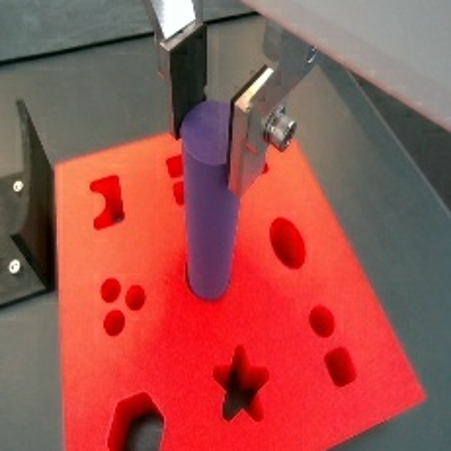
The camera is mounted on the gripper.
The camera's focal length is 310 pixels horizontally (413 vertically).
After rotating the photo 90 degrees clockwise, is the red block at (x=299, y=328) higher or lower than the long purple cylinder at (x=211, y=209)?
Lower.
If a tape measure were stretched from the long purple cylinder at (x=211, y=209) to the red block at (x=299, y=328), which way would it unroll in the image, left or right?
Right.
